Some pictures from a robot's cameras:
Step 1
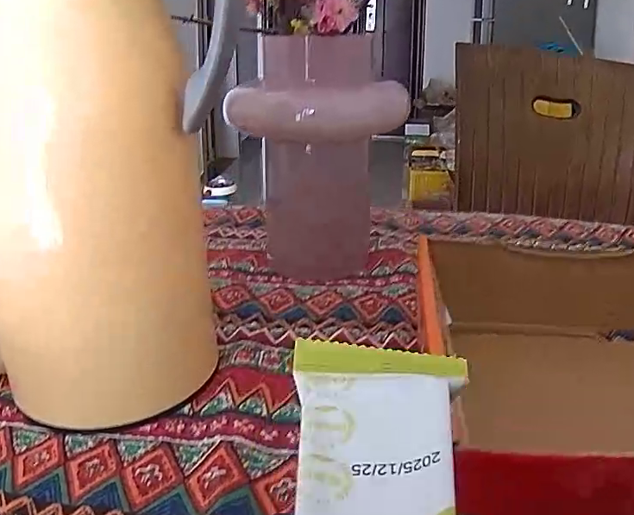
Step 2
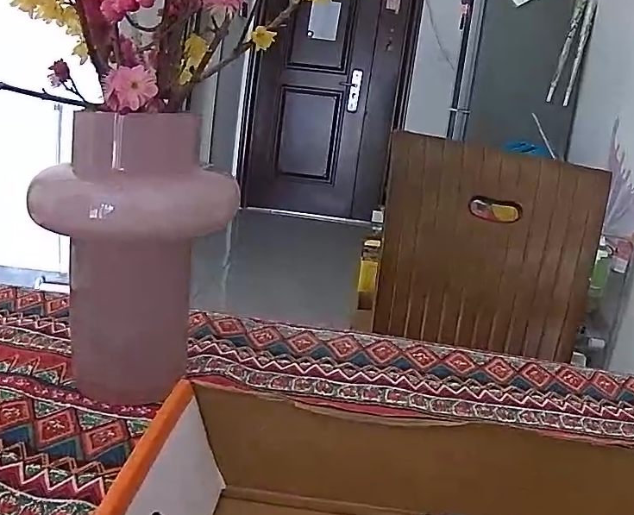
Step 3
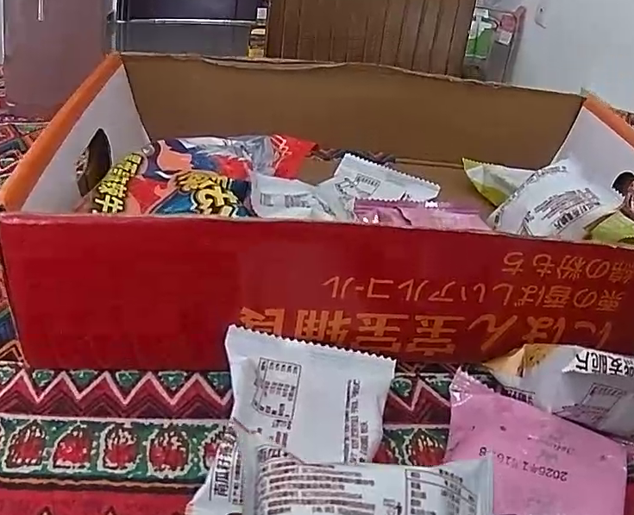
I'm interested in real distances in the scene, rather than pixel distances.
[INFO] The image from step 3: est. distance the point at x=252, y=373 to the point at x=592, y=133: 310 mm
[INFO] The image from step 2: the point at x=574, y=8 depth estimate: 2653 mm
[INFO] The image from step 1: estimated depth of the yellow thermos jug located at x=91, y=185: 302 mm
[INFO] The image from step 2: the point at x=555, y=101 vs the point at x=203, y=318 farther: The point at x=555, y=101
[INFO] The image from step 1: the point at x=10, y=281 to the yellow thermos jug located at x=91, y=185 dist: 71 mm
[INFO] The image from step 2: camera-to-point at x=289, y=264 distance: 3594 mm
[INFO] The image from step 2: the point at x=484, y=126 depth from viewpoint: 2874 mm
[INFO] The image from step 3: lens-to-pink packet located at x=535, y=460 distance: 192 mm
